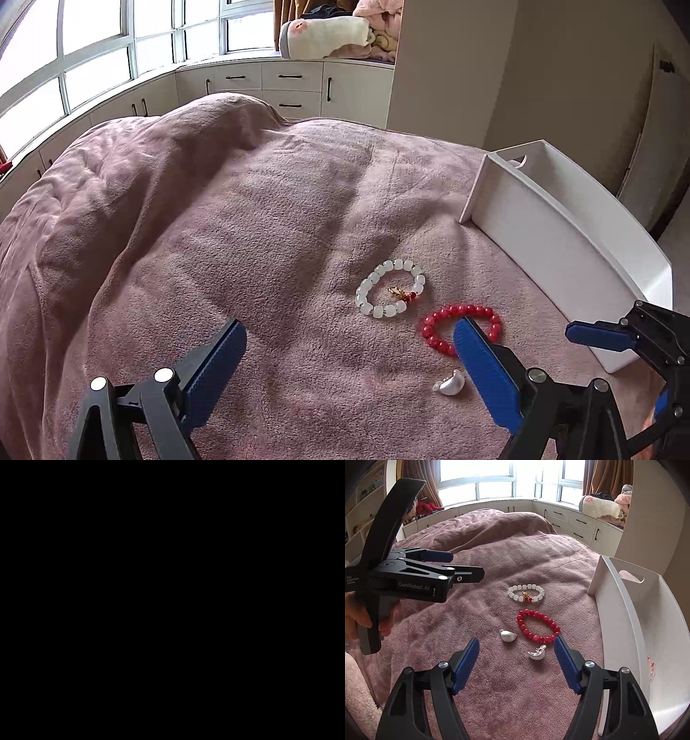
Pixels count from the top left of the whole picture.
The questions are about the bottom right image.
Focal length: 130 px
Tell me if the white tray at <623, 623> is farther away than the silver pendant at <538, 653>. -> nope
What's the distance to the white pearl-like pendant at <508, 636> from the camera position? (Unit: metres) -> 0.202 m
How much distance lies between the spot at <463, 679> and the silver pendant at <538, 653>, point to point? (Unit: metres) -> 0.132 m
